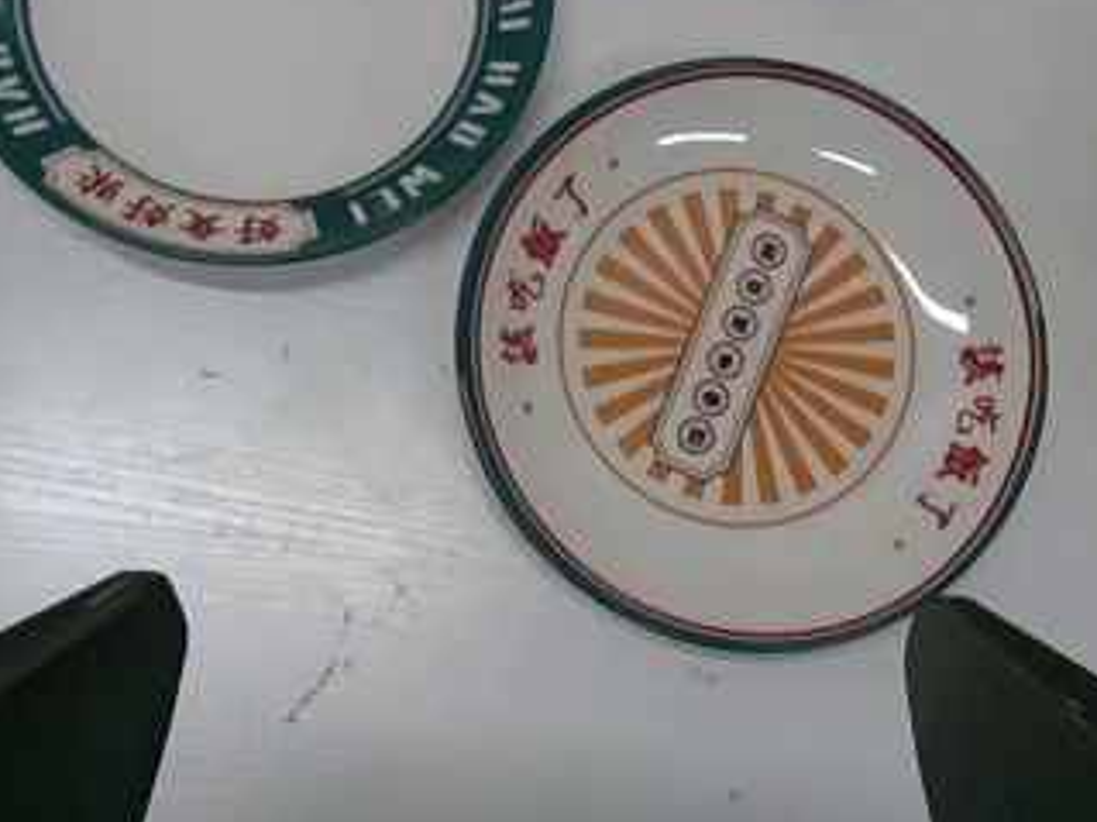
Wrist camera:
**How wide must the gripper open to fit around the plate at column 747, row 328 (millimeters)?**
approximately 197mm

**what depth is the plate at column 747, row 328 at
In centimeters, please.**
approximately 46.0cm

